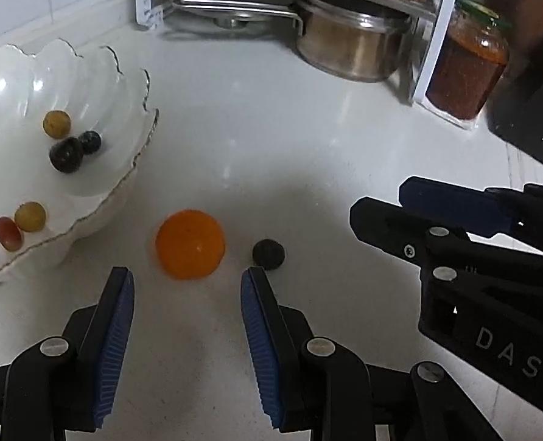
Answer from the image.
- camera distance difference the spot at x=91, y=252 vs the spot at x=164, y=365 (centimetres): 3.7
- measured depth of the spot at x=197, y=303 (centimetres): 23.2
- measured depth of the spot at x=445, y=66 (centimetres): 40.9
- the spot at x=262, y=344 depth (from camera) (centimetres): 9.1
